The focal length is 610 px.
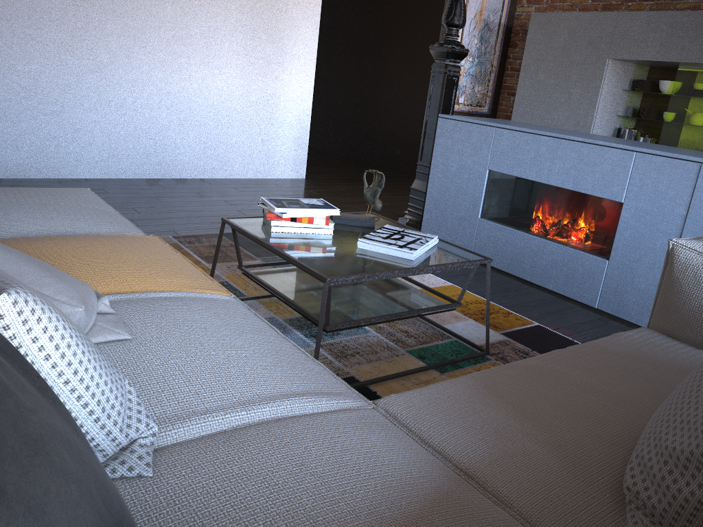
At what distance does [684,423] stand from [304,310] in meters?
1.36

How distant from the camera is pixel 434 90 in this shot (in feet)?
13.7

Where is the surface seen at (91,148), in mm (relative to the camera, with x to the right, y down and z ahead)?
(-2032, -930, 4760)

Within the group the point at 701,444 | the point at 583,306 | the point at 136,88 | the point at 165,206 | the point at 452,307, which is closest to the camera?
the point at 701,444

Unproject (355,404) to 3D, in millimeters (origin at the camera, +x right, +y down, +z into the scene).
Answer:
(8, 280, 1244)

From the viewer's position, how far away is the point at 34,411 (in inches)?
23.7

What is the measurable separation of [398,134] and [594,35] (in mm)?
2364

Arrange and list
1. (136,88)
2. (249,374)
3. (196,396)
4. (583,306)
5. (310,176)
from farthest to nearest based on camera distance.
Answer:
(310,176) > (136,88) > (583,306) > (249,374) > (196,396)

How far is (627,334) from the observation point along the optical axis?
1.81 m

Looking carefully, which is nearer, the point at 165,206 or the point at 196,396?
the point at 196,396

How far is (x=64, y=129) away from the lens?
15.1ft

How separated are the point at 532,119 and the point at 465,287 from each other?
428cm

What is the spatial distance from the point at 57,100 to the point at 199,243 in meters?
2.03

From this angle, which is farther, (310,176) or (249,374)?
(310,176)

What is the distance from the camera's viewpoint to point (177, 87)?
5.00 m

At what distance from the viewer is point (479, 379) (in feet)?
4.62

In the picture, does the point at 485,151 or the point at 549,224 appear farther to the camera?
the point at 485,151

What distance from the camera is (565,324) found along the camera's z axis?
2894mm

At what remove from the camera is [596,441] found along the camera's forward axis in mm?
1154

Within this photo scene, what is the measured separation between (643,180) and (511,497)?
7.60ft

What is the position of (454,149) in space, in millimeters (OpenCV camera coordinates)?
(651, -741, 3836)

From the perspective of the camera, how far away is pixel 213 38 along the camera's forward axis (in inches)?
199

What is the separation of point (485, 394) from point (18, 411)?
970 mm
